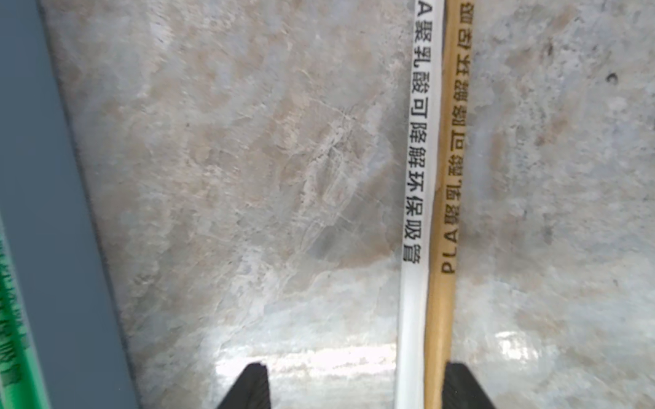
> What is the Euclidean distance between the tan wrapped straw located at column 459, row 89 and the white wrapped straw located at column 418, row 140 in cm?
2.0 cm
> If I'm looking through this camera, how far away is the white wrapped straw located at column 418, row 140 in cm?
13.2 cm
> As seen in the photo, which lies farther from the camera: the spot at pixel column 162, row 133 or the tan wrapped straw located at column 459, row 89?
The spot at pixel column 162, row 133
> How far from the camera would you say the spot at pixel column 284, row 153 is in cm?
14.8 cm
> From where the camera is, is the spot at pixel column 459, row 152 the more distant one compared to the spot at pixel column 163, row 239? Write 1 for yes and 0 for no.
0
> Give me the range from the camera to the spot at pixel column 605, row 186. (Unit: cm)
12.9 cm
